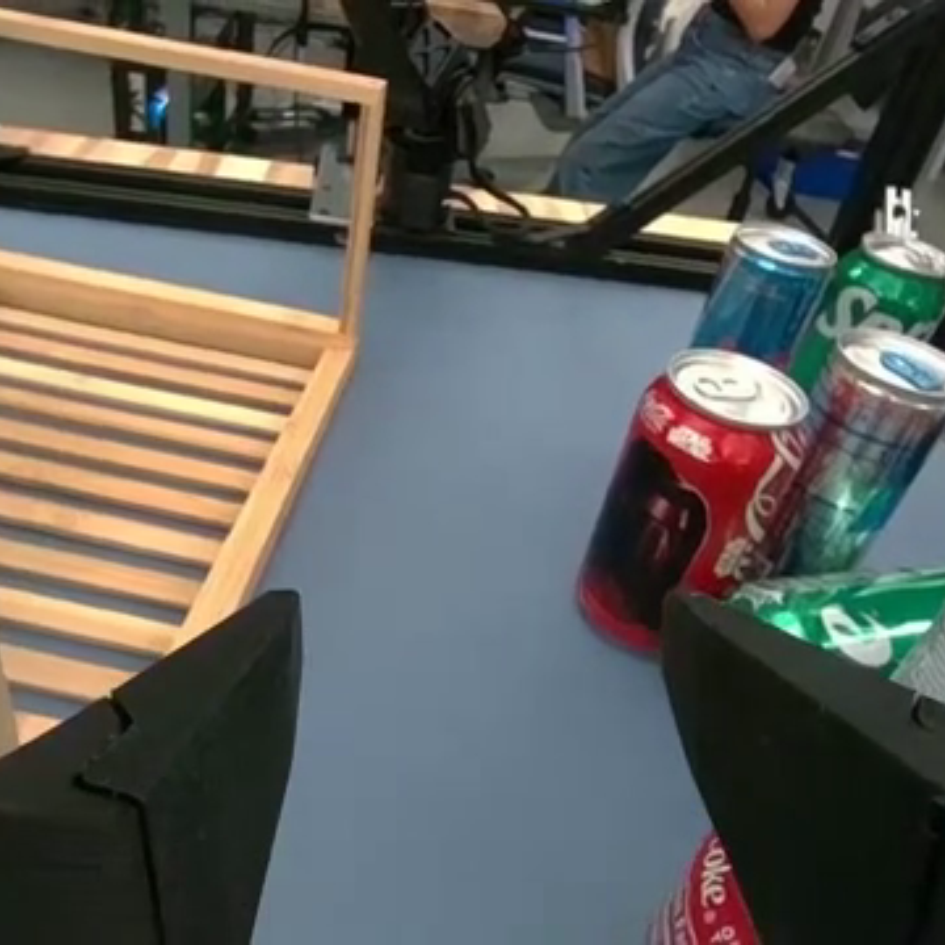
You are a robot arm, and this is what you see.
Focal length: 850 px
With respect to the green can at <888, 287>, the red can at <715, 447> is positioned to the left in the frame.
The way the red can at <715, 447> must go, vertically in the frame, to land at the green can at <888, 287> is up.
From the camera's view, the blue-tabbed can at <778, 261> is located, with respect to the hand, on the right.
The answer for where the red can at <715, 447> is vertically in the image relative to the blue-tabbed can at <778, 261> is down.
